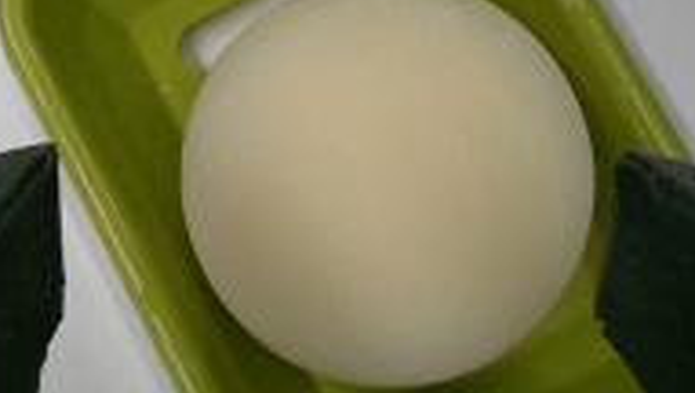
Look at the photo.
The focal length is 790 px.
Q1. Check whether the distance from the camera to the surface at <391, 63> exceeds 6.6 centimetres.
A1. Yes

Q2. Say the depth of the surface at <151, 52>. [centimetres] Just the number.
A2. 15.5

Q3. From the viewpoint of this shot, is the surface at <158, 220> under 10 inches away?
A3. Yes

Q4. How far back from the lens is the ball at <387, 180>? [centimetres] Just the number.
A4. 12.2

